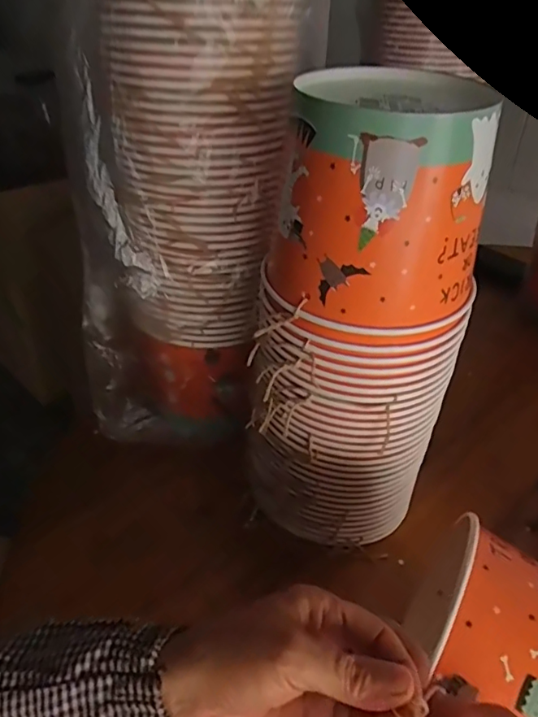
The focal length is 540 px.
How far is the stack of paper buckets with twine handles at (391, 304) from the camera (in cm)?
42.5
